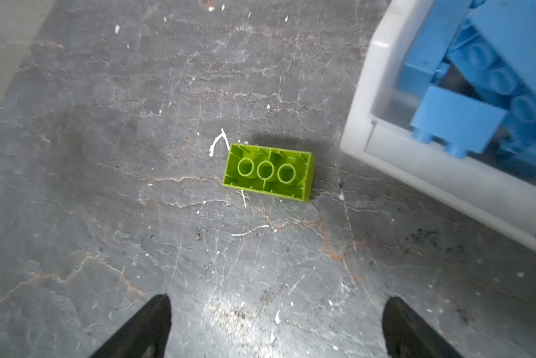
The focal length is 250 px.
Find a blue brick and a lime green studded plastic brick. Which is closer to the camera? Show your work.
Blue brick: pixel (451, 117), depth ≈ 11.4 cm
Lime green studded plastic brick: pixel (266, 170), depth ≈ 18.6 cm
Depths: 11.4 < 18.6
Answer: blue brick
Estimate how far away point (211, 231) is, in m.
0.209
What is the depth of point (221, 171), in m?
0.218
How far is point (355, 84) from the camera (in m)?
0.197
